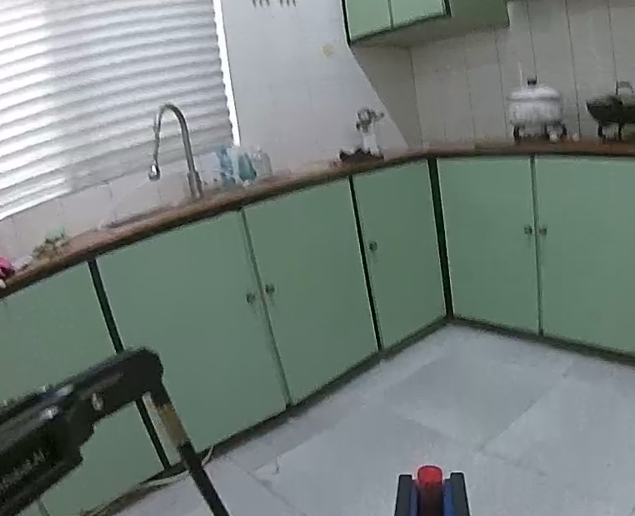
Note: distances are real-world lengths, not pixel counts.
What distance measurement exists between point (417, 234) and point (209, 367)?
100.7 cm

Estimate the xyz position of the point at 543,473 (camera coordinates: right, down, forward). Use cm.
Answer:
(59.0, 56.3, 117.1)

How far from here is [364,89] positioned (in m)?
2.540

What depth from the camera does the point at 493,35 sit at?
225.2cm

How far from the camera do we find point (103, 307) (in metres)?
1.372

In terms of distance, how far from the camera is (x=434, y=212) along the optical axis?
2133mm

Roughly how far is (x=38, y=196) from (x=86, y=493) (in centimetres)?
104.3

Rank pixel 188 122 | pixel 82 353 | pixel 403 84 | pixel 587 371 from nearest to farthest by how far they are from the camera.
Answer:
pixel 82 353 < pixel 587 371 < pixel 188 122 < pixel 403 84

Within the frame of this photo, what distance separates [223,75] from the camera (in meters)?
2.103

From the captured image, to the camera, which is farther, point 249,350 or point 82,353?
point 249,350

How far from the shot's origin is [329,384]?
193.9 centimetres

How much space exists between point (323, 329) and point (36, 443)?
1.706 m

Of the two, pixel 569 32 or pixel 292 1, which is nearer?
pixel 569 32

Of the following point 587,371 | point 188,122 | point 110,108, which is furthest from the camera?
point 188,122

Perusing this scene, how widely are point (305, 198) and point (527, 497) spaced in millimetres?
1160

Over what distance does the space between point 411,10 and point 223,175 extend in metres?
1.073

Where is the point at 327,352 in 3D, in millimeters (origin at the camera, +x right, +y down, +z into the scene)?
(36, 338, 1830)

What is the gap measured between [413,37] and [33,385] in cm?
222.0

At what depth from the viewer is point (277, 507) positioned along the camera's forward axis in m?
1.297

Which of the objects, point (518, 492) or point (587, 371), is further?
point (587, 371)

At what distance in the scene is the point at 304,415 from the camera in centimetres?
174.8

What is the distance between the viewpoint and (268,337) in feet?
5.499

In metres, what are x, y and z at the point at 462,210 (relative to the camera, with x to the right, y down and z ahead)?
(0.581, -0.203, 2.036)
